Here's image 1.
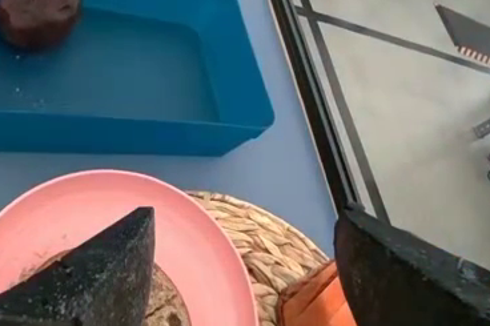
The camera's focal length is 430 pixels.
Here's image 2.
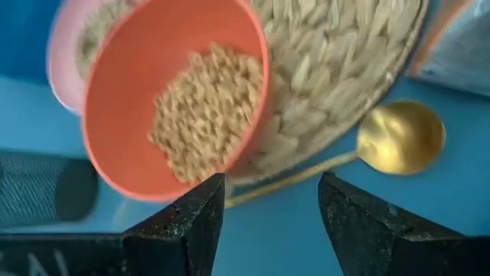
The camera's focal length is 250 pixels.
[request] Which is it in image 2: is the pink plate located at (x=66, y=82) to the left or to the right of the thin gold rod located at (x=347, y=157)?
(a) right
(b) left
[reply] (b) left
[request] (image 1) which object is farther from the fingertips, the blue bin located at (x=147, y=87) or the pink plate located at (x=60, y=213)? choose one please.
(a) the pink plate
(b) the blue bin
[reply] (b) the blue bin
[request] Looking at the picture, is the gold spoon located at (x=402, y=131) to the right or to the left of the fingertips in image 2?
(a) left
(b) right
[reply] (b) right
